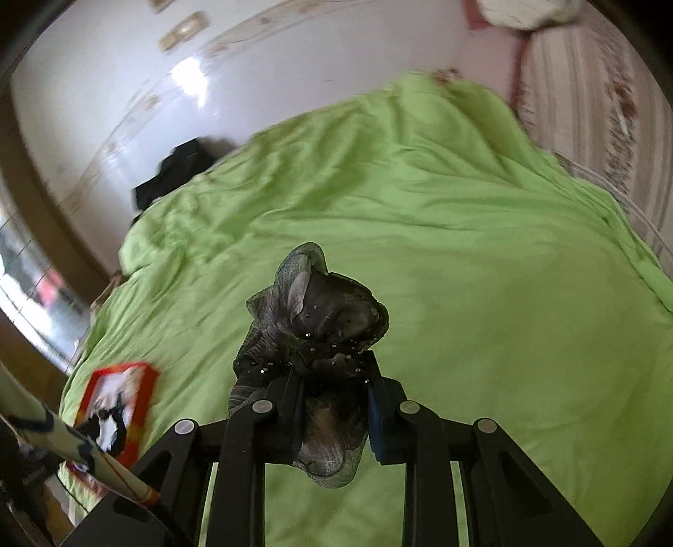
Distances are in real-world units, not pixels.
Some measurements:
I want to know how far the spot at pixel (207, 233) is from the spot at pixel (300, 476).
I get 53 centimetres.
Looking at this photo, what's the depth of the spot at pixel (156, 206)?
59 centimetres or so.
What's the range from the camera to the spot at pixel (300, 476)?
I'd estimate 18 centimetres.
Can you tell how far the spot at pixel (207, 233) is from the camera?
About 54 centimetres from the camera.
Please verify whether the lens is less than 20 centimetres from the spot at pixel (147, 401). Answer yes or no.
no
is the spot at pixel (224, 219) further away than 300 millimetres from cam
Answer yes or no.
yes
